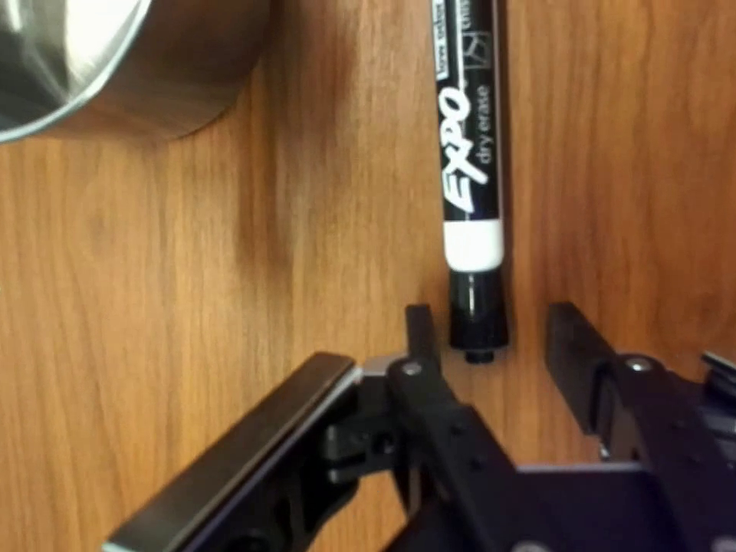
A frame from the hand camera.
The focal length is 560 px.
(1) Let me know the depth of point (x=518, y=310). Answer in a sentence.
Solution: It's about 6.7 inches away.
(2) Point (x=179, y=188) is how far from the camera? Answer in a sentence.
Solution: It's 7.4 inches away.
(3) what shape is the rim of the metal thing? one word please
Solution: round
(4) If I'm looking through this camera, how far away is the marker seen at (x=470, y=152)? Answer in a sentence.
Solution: I'd estimate 6.1 inches.
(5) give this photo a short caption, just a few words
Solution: gripper reaching for a dry erase marker
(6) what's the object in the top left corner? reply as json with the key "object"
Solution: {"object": "shiny metal cup or container"}
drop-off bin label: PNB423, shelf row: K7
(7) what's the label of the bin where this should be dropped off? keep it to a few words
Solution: bin PNB423
